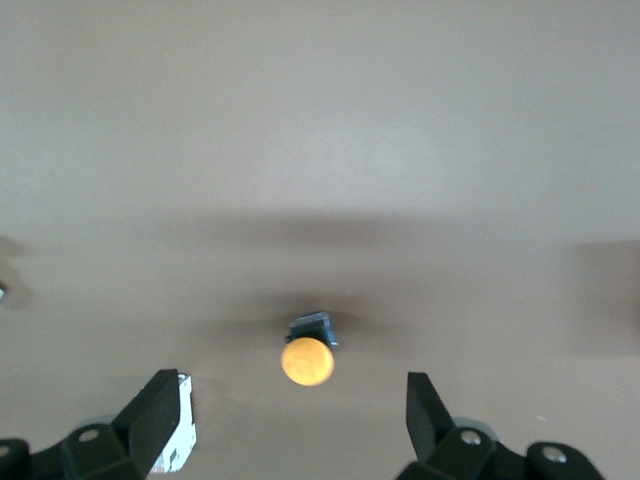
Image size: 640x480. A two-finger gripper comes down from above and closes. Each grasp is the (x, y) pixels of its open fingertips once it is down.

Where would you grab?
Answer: [[276, 339], [345, 354]]

